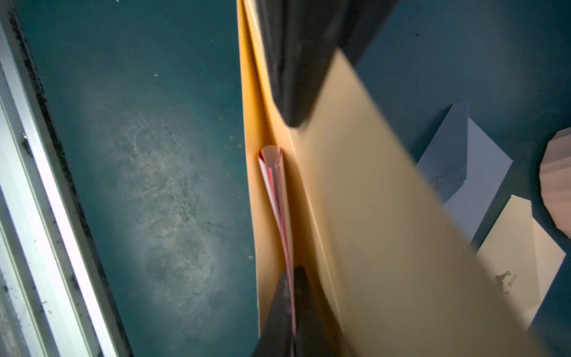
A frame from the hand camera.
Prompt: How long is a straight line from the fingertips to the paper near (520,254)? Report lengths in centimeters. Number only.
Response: 32.0

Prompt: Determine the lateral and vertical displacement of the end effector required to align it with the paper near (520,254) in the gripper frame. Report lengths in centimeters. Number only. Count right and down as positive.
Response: (28.0, 10.7)

